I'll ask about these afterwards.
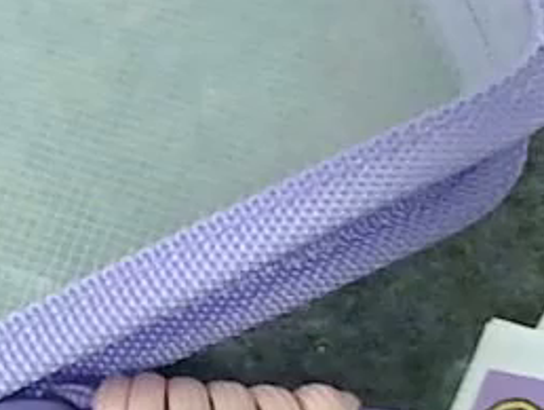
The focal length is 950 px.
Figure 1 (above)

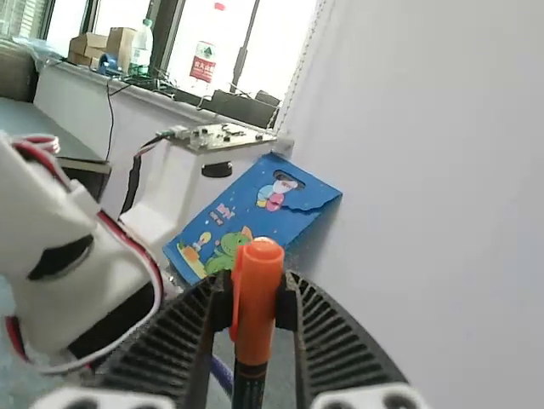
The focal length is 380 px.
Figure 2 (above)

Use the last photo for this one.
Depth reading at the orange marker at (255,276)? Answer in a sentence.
The distance between the lens and the orange marker at (255,276) is 121mm.

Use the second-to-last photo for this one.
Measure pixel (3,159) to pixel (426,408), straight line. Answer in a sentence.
Taking depth into account, pixel (3,159) and pixel (426,408) are 86mm apart.

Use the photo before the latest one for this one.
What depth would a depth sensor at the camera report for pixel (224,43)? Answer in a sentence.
The picture puts pixel (224,43) at a depth of 178mm.

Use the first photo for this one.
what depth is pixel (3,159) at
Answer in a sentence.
In camera coordinates, pixel (3,159) has a depth of 171mm.

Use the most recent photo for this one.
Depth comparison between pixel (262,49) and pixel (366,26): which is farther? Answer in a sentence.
Comparing how far pixel (262,49) and pixel (366,26) are from the camera, the farther is pixel (262,49).

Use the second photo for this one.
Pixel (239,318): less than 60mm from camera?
No.

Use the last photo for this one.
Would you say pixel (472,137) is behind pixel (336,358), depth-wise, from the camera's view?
Yes.

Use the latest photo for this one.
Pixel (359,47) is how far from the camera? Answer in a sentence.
Judging by eye, pixel (359,47) is 611mm from the camera.

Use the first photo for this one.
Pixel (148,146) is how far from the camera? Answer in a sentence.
The distance between the lens and pixel (148,146) is 171mm.

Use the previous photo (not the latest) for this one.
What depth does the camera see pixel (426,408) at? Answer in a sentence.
The camera is separated from pixel (426,408) by 154mm.

